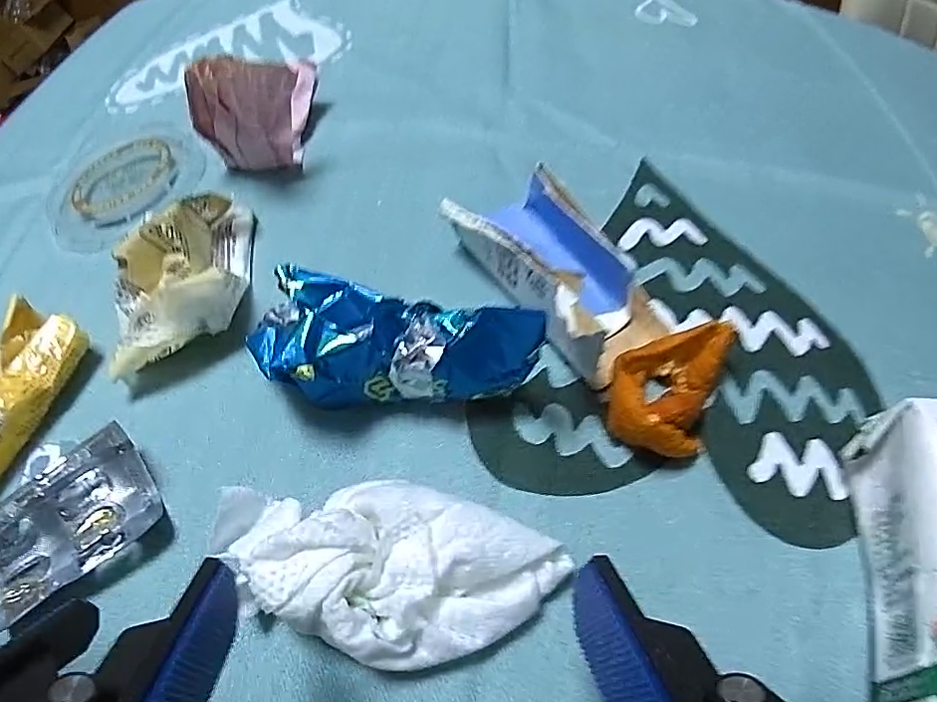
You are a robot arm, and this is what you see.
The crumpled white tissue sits 14 centimetres from the camera.
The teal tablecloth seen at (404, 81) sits 29 centimetres from the camera.
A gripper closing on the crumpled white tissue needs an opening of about 5 centimetres.
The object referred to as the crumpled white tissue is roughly 8 centimetres long.
